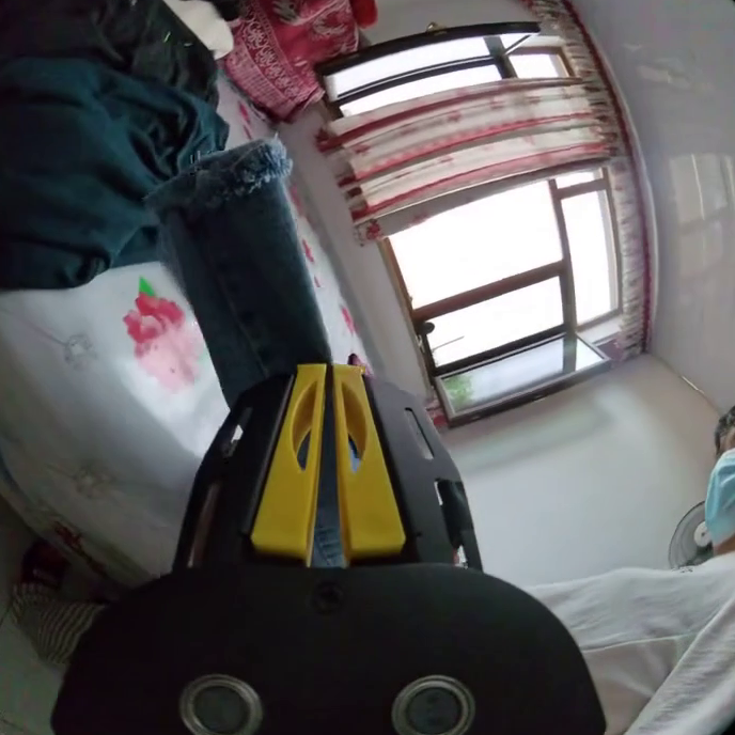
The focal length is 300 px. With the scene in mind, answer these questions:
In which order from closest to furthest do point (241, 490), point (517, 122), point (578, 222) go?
1. point (241, 490)
2. point (517, 122)
3. point (578, 222)

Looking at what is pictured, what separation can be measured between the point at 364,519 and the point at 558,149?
296.8 centimetres

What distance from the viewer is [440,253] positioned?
261.7 centimetres

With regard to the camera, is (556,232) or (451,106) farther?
(556,232)

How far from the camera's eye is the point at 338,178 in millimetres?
2061

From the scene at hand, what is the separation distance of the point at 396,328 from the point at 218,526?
265.2cm

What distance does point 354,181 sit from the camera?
81.45 inches

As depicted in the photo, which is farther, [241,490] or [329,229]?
[329,229]

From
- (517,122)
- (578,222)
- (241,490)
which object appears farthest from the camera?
(578,222)

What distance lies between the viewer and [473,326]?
301.2 cm

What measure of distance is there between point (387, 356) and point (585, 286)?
88.40 inches

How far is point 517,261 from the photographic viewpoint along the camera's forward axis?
2608mm

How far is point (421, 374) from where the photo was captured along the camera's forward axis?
2.908 m

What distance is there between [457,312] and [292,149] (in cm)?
211.5

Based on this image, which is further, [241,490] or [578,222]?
[578,222]

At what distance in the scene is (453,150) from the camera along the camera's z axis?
1.909m

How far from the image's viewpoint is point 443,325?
299.1cm

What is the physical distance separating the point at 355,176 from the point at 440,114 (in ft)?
2.754

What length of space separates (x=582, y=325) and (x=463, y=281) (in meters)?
1.523

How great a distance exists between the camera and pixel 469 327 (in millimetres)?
3018

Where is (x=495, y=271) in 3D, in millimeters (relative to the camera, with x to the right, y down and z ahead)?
(1239, -906, 2684)

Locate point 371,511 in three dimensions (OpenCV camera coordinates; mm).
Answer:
(1, 35, 69)

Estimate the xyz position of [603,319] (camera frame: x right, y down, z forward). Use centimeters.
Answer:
(267.8, -52.4, 281.0)
